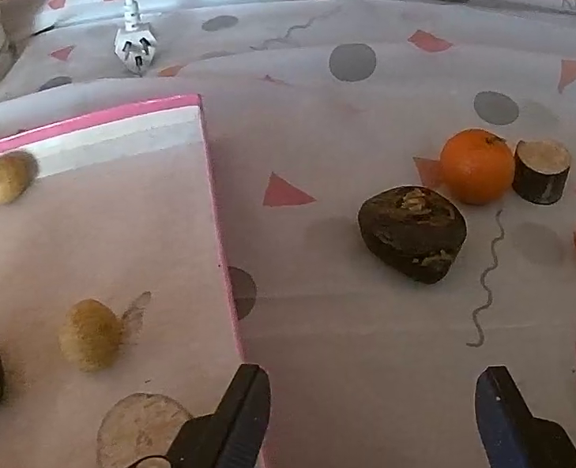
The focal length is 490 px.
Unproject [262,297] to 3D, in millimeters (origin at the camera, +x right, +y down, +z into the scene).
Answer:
(-11, 26, 201)

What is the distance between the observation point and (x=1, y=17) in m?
0.391

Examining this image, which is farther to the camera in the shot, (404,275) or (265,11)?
(265,11)

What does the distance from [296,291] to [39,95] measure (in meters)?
0.227

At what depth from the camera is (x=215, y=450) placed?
8.5 centimetres

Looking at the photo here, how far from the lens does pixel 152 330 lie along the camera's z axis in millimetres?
190

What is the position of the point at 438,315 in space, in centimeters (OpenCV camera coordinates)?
(6.3, 3.4, 19.4)

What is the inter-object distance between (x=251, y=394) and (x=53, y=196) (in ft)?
0.631

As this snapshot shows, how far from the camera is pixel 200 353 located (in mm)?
182

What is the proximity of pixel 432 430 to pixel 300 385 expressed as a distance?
0.052 metres

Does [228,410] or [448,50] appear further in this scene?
[448,50]

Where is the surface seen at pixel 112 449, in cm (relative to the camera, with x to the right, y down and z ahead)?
(-5.7, 6.5, 13.3)

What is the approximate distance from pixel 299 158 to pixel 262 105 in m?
0.051

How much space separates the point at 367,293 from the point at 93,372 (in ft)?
0.389

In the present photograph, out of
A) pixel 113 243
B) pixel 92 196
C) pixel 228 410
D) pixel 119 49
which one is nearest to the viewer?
pixel 228 410

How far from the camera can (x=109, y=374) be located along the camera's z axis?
0.178m

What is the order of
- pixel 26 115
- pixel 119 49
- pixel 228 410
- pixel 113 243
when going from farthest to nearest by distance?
pixel 119 49 → pixel 26 115 → pixel 113 243 → pixel 228 410

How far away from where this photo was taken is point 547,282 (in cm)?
20.4

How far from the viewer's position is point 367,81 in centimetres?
30.4

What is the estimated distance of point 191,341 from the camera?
0.610ft

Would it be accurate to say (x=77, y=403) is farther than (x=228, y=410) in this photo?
Yes

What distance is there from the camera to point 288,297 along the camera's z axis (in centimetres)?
20.1

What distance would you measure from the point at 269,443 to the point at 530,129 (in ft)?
0.810
